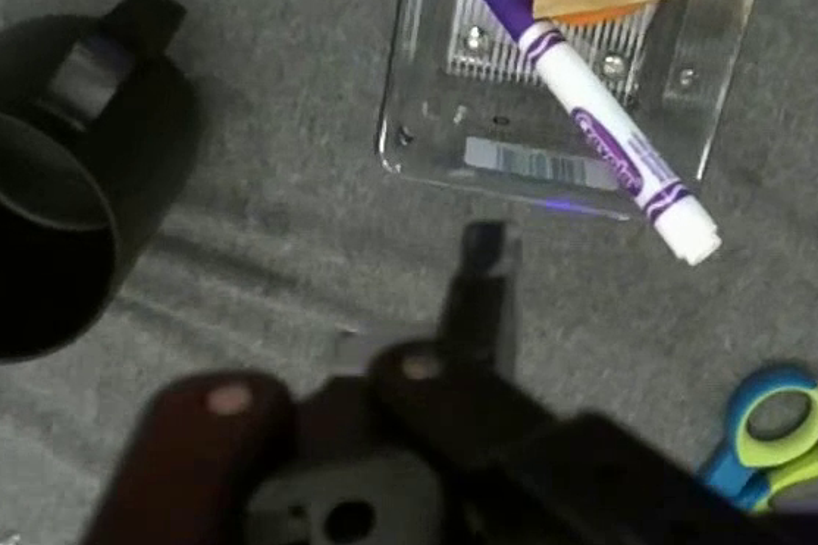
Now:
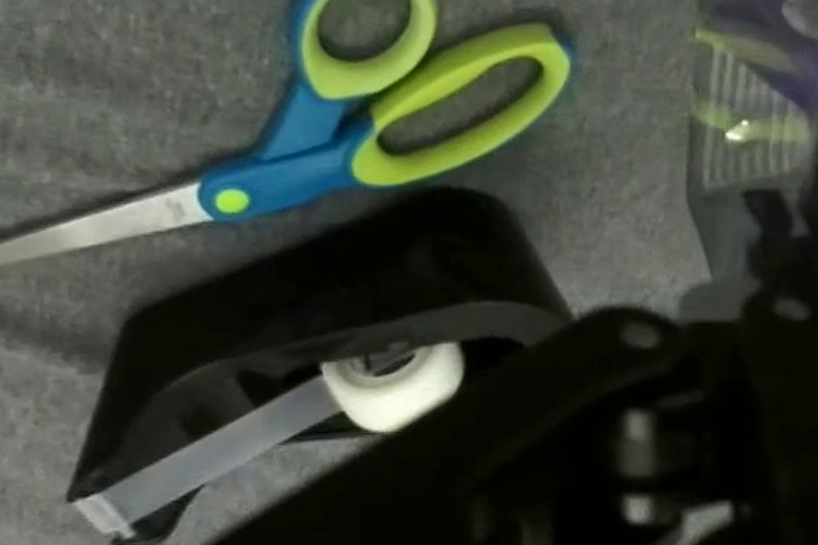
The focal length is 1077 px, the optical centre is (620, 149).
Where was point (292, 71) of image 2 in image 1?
[724, 442]
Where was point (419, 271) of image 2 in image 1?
out of view
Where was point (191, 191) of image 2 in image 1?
hidden
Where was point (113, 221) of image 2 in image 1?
hidden
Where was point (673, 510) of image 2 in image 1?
on the gripper
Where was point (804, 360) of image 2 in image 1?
on the gripper
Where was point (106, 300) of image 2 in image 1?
out of view
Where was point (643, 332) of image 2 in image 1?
on the gripper
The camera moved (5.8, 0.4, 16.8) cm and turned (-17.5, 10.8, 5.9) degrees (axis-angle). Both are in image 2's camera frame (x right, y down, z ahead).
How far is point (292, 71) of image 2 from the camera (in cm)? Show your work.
In image 1: (724, 442)
Lens distortion: small
Corrected for the turn = (724, 442) rotated by (17.5, -10.8, -5.9) degrees = (531, 104)
Shift in x = 531 − 292 = 239 px
Pixels from centre = 531 − 620 = -89 px
Depth = (focal length × move right − pixels from centre × move ahead) / shift = (1077 × 5.8 − (-89) × 16.8) / 239 = (6246.6 − (-1495.2)) / 239 = 7741.8 / 239 = 32.4 cm
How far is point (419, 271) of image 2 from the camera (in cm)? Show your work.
In image 1: out of view, so can't triangulate
Depth by eye ≈ 34.7 cm
